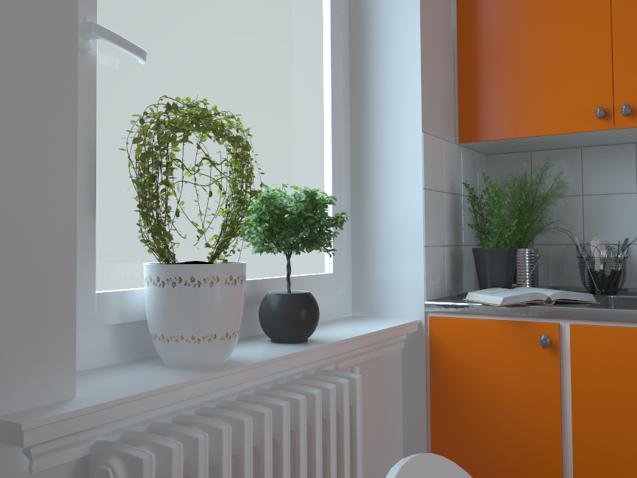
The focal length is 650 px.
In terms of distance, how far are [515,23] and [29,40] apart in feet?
5.80

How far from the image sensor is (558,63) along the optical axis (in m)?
2.20

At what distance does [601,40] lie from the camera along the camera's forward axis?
6.98ft

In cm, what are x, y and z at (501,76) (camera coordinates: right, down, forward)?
(65, -58, 230)

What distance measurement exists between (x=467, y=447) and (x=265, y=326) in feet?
2.76

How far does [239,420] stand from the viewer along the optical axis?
4.06 ft

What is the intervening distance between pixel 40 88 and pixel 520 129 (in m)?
1.70

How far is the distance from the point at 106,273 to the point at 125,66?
1.45 feet

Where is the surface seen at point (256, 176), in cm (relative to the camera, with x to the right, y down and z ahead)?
(-17, -17, 177)

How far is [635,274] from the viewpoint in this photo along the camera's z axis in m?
2.40

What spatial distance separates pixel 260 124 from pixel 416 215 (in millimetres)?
635

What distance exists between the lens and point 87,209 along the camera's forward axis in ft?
4.18

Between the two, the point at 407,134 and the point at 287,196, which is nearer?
the point at 287,196

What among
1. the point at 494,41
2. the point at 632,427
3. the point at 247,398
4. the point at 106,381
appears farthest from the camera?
the point at 494,41

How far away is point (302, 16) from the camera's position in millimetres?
1977

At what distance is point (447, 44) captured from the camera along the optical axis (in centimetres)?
233

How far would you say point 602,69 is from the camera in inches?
83.7

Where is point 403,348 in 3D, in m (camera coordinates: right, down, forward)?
(0.28, 0.36, 2.15)

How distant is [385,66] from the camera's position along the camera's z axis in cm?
219

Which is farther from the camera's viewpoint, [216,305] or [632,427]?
[632,427]

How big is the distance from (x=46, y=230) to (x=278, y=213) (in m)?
0.67

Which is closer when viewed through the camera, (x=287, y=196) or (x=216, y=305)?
(x=216, y=305)

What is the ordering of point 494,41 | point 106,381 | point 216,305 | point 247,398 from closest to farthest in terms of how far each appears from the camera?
point 106,381
point 216,305
point 247,398
point 494,41
